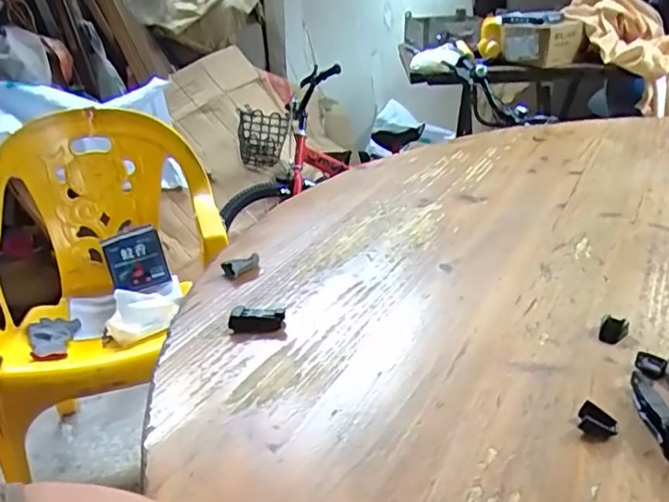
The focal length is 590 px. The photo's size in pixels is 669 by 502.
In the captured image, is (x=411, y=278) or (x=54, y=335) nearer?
(x=411, y=278)

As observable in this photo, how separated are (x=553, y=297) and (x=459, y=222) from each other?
0.604 feet

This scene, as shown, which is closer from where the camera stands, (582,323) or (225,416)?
(225,416)

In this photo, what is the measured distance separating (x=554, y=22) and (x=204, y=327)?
2.047 meters

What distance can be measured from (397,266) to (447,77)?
1.673 m

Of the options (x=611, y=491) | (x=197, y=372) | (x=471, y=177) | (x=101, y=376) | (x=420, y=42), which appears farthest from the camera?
(x=420, y=42)

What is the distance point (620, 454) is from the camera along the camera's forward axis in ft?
1.145

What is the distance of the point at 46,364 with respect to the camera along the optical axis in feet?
4.075

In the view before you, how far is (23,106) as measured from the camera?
244.1 cm

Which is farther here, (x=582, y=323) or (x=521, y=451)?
(x=582, y=323)

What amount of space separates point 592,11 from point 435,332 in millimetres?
2154

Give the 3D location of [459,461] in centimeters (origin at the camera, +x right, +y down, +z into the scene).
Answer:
(7.5, 12.5, 35.3)

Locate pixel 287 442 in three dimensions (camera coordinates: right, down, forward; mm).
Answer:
(-30, 123, 379)

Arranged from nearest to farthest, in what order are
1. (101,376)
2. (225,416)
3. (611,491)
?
(611,491)
(225,416)
(101,376)

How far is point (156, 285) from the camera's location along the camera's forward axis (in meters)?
1.588

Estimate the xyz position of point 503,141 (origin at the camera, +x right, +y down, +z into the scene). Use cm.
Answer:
(27.8, -18.0, 97.3)

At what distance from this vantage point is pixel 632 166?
0.824 meters

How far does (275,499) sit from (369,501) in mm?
55

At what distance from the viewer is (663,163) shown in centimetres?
83.3

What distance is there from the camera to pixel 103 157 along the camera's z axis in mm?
1653

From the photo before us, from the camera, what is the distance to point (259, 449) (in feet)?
1.233

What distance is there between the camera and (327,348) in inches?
18.43

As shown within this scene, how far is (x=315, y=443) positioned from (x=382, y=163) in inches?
23.85
